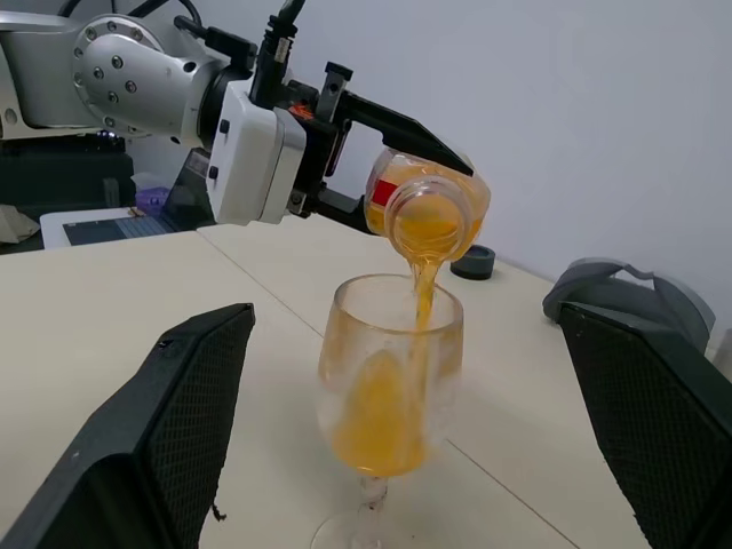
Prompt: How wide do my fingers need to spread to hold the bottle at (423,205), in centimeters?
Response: 6.0 cm

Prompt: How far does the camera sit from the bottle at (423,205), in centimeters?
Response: 21.0 cm

